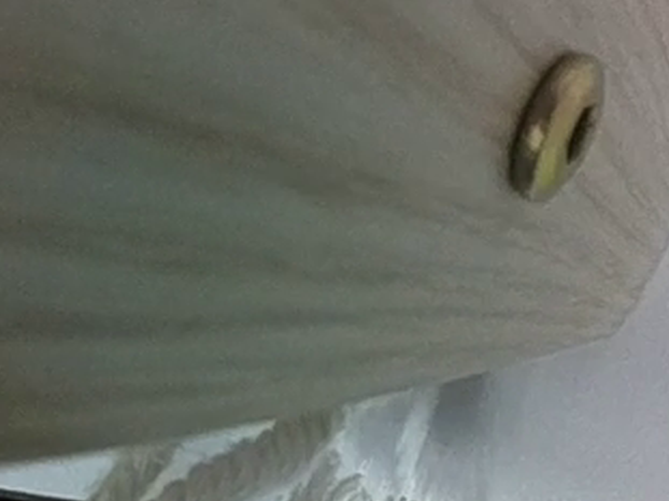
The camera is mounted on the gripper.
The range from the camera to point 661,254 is 13 centimeters.
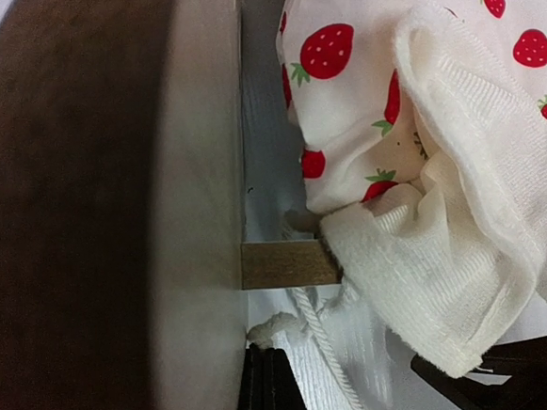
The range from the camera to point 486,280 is 8 centimeters.
